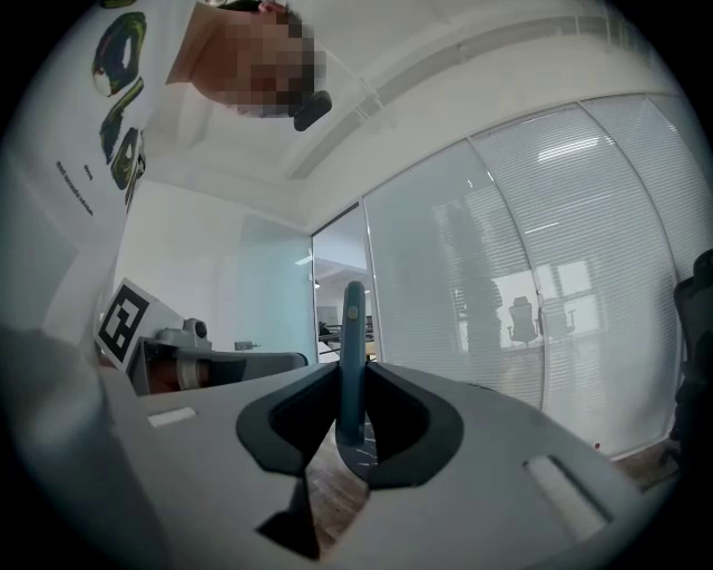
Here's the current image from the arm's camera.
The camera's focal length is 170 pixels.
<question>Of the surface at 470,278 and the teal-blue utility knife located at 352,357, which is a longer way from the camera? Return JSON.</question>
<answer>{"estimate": "surface at 470,278"}</answer>
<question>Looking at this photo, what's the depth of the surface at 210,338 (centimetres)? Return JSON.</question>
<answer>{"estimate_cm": 115.0}</answer>
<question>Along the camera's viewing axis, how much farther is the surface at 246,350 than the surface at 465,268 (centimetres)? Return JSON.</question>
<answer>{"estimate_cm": 39.1}</answer>
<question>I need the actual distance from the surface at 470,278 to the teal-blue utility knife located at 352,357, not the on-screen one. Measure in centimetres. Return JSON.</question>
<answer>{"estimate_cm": 111.8}</answer>
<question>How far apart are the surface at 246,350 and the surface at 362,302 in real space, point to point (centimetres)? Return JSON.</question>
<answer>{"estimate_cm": 174.4}</answer>
